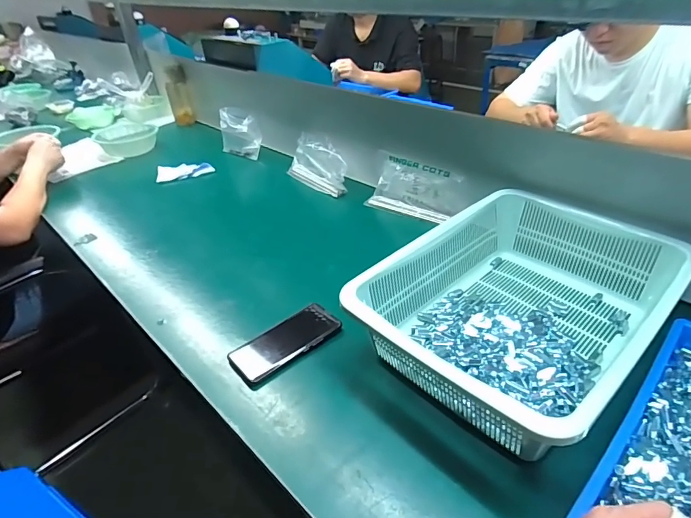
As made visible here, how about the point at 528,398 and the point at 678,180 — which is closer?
the point at 528,398

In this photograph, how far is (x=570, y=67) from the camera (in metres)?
1.180

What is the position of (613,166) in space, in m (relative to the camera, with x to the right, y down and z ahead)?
(0.504, -0.174, 0.793)

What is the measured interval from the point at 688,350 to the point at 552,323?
17.5cm

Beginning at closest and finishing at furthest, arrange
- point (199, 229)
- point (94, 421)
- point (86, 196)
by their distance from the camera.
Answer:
point (199, 229) < point (86, 196) < point (94, 421)

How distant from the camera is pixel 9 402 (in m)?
1.545

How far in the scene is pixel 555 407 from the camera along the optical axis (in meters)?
0.505

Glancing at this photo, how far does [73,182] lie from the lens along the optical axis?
4.154ft

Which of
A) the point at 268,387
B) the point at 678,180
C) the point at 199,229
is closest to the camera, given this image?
the point at 268,387

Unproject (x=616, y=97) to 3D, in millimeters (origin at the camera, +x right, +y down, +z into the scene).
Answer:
(728, -433, 1132)

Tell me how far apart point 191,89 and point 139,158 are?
354 millimetres

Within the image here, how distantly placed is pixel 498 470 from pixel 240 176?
1088 mm

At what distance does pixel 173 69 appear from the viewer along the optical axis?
152.7cm

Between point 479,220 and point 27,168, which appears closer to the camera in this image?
point 479,220

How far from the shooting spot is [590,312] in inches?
25.89

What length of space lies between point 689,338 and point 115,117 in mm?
1846

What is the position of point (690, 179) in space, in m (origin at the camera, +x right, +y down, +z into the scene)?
(0.539, -0.123, 0.652)

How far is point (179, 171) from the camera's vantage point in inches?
47.89

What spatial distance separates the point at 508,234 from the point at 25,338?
1257mm

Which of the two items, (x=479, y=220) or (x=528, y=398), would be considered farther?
(x=479, y=220)

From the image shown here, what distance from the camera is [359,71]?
160.8 centimetres

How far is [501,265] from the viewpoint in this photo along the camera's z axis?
0.767 meters

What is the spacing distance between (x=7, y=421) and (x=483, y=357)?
1.649 metres
